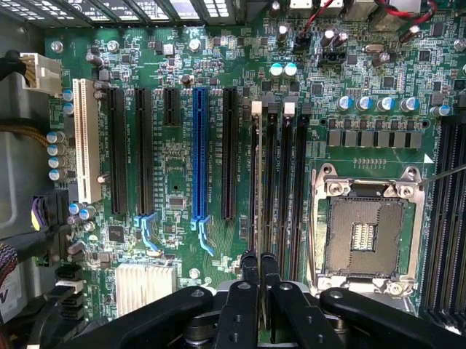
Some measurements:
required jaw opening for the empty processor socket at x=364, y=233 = 0.05 m
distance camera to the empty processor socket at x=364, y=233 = 0.20 m
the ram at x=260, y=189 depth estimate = 0.20 m
